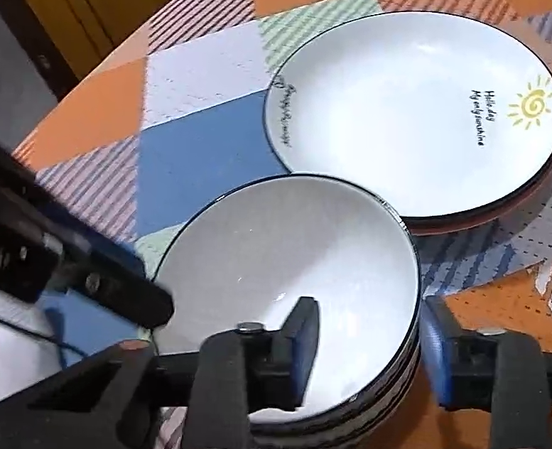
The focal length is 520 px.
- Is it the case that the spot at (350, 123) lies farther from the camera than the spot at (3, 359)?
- yep
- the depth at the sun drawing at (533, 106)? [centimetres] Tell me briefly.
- Around 33.0cm.
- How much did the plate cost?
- The photo doesn't show what the plate cost, so I can't tell.
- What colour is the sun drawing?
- Yellow
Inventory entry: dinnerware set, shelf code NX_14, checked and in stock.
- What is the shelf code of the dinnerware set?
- The shelf code is NX_14.
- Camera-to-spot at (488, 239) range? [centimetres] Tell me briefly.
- About 31.8cm from the camera.
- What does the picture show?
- A stack of bowls and a plate sit on a colourful patchwork-patterned cloth, with dark gripper parts in the foreground.
